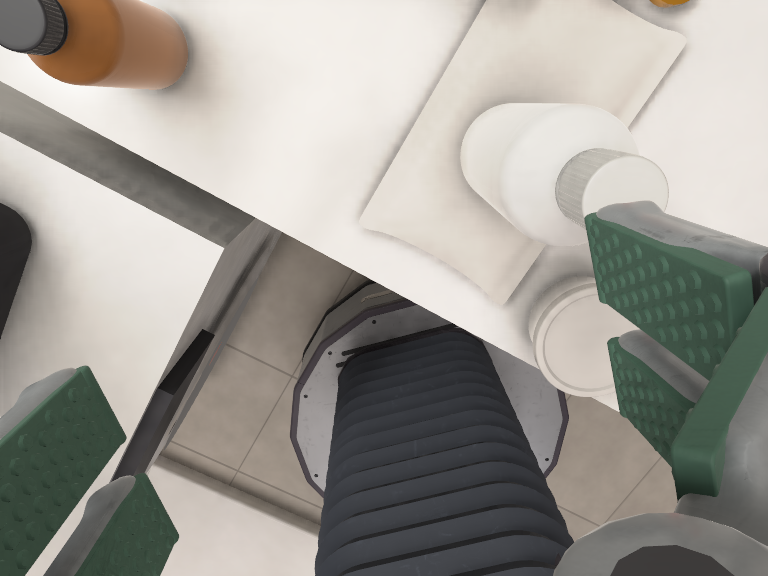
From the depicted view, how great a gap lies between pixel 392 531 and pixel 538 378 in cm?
60.2

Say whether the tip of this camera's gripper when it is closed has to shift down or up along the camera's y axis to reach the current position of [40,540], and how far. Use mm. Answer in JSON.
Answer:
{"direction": "down", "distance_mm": 21}

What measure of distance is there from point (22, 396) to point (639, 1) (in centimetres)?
41.3

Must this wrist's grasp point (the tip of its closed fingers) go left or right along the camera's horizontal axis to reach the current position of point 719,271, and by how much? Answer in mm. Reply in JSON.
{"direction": "right", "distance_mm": 50}

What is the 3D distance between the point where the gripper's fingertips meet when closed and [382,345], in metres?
0.96

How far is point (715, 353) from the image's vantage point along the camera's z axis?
0.08 metres

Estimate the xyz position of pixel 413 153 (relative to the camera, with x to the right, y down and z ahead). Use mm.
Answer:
(21, -95, 386)

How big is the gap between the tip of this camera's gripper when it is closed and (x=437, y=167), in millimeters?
281

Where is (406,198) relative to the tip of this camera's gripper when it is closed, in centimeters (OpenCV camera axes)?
(2.1, -8.7, 26.6)

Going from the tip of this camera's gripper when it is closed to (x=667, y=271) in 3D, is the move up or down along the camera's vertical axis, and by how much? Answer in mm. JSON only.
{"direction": "up", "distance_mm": 26}

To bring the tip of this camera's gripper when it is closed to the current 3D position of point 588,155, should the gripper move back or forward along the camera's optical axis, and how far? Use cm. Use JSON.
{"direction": "forward", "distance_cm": 8.8}

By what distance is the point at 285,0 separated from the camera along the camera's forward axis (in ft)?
1.19

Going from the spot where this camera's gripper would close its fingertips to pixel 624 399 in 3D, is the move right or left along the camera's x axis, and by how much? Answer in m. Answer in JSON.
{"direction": "right", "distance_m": 0.060}

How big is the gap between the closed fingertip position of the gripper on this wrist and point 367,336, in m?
0.97

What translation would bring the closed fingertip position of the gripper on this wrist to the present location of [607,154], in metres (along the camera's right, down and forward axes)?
(0.087, -0.073, 0.075)

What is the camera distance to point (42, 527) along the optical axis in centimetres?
9.7

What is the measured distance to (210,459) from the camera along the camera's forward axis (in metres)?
1.48

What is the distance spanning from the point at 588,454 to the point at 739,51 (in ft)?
4.31

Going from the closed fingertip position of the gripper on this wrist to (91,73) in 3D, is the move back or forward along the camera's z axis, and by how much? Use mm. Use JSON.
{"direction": "forward", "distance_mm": 147}

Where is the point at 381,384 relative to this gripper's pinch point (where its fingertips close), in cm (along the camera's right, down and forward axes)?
(0.0, 14.4, 82.4)
